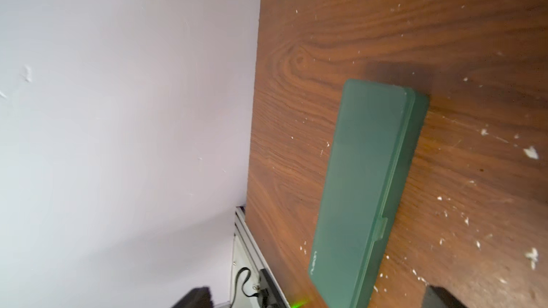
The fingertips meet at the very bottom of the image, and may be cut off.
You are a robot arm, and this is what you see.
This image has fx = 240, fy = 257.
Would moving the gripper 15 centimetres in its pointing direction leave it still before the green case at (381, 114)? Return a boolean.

false

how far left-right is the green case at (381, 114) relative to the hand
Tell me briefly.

Looks like 5.1 centimetres right.

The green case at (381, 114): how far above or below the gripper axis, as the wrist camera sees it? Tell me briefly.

4.1 centimetres up relative to the gripper axis.

